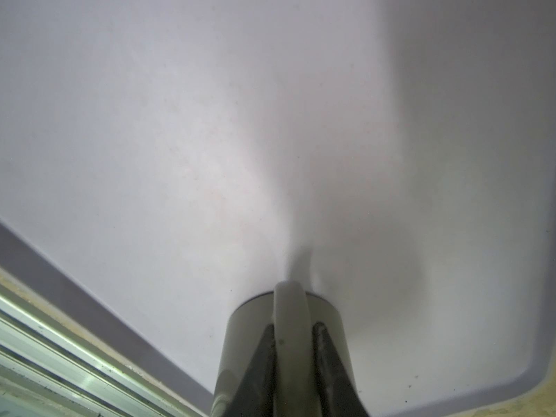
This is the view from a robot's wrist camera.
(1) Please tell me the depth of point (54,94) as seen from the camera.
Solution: 3.7 in
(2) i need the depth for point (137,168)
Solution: 4.2 in
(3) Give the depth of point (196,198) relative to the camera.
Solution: 4.5 in
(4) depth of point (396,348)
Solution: 6.9 in
